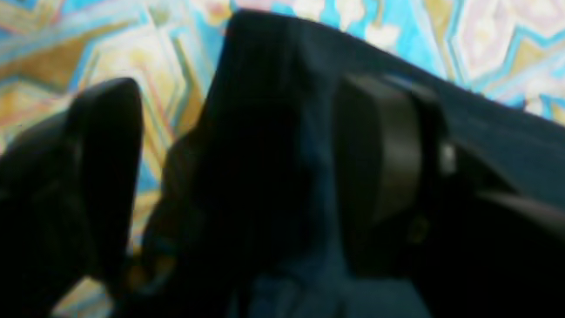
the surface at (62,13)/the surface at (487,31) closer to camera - The surface at (62,13).
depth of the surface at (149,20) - 151 millimetres.
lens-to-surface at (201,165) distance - 142 millimetres.
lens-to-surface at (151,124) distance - 150 millimetres.
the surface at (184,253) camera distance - 137 millimetres.
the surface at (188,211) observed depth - 140 millimetres.
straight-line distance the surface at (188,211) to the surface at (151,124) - 32 millimetres.
